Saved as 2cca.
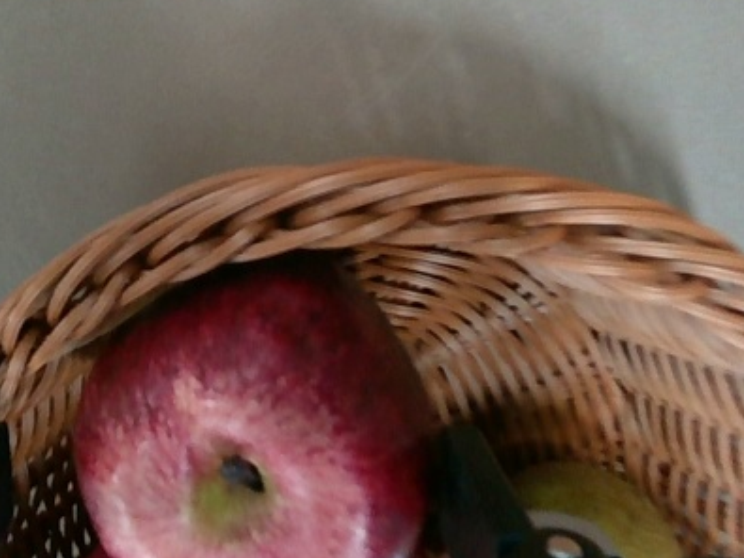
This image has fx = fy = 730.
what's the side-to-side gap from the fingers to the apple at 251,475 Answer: Right: 0.7 centimetres
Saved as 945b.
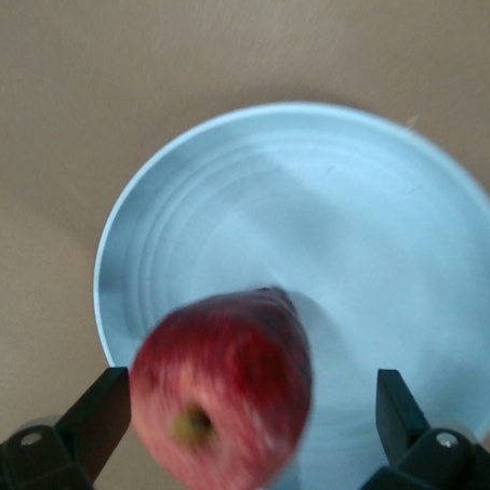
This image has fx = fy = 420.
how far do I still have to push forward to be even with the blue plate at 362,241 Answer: 4.2 centimetres
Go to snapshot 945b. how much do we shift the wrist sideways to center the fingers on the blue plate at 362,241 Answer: Right: 5.0 centimetres
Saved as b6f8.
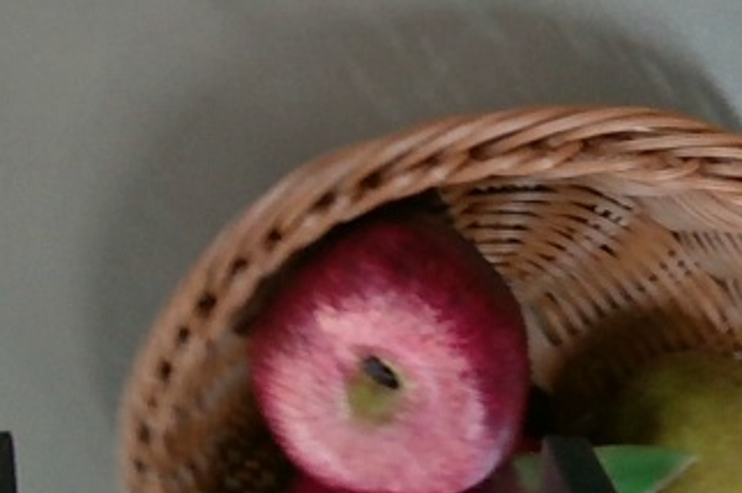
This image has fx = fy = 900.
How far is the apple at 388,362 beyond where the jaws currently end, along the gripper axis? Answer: 5.8 centimetres
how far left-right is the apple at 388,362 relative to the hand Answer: Right: 2.4 centimetres
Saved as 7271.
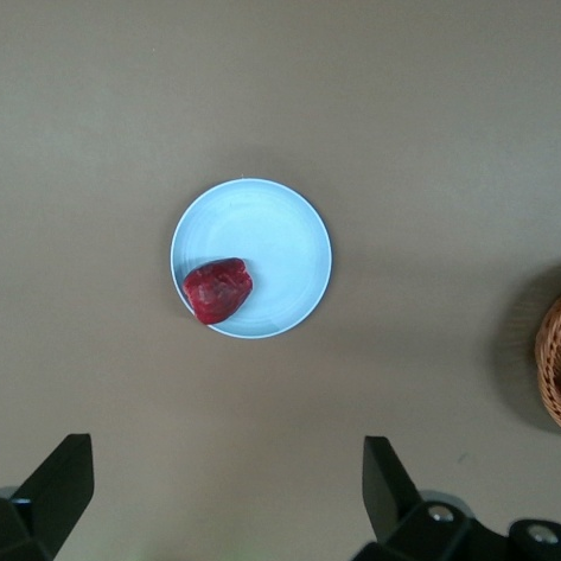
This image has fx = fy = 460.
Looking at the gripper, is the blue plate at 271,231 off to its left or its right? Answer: Right
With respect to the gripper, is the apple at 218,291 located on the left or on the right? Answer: Left
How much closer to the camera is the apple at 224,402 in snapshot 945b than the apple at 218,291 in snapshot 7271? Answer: 37.8 centimetres
